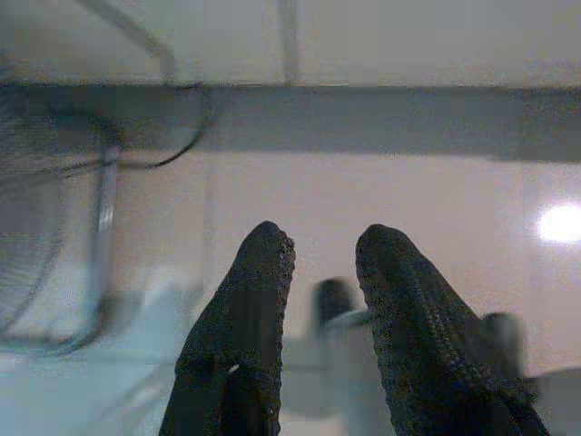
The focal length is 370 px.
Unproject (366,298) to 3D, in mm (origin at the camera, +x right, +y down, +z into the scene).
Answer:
(20, 22, 96)

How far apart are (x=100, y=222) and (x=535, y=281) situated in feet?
2.544

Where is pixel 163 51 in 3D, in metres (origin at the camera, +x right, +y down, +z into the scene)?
(-0.177, -0.230, 0.511)

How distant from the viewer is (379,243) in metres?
0.088

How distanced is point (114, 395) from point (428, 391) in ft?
2.447

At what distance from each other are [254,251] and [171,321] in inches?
25.29

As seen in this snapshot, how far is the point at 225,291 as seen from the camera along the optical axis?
0.073 m

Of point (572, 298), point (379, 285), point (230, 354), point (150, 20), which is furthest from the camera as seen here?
point (572, 298)

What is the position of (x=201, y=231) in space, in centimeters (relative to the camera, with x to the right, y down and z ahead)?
(-16.4, 2.8, 68.0)

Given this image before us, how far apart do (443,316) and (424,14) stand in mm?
454

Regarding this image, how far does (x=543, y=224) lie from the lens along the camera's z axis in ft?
2.091

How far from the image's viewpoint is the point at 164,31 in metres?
0.462

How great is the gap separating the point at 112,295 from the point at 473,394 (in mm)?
720

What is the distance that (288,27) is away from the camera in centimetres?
45.3

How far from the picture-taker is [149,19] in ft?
1.443

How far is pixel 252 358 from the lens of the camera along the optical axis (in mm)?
62

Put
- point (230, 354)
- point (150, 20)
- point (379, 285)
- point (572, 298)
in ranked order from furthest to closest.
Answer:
point (572, 298) → point (150, 20) → point (379, 285) → point (230, 354)

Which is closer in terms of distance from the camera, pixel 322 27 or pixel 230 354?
pixel 230 354

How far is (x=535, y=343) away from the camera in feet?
2.014

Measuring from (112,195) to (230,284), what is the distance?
68.3 cm

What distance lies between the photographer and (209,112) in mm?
705

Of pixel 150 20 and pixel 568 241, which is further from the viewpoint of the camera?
pixel 568 241

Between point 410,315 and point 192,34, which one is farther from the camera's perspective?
point 192,34
